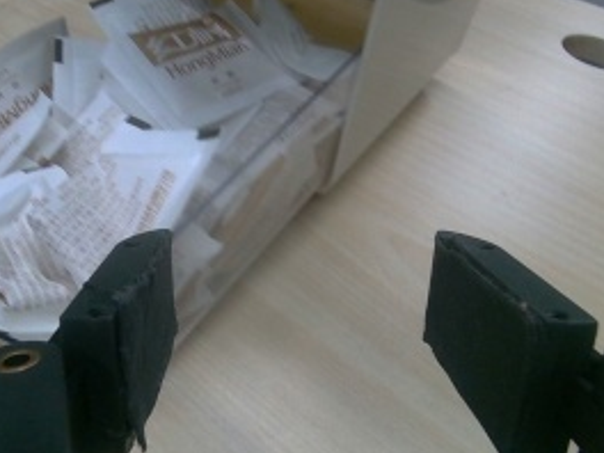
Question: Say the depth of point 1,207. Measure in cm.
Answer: 14.0

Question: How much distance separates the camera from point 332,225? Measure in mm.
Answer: 224

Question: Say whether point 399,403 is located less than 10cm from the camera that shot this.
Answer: No.

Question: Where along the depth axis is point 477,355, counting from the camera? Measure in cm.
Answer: 8.6

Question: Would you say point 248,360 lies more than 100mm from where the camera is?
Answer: Yes.

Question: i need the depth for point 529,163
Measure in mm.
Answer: 273

